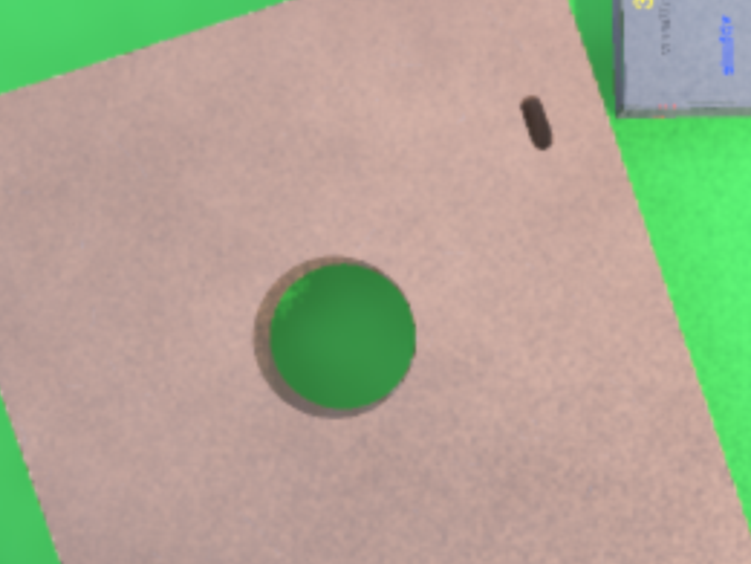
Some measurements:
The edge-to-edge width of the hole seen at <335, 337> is 4.1 centimeters.
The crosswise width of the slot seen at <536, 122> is 0.6 centimeters.
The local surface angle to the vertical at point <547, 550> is 90 deg.
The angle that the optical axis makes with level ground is 87 deg.
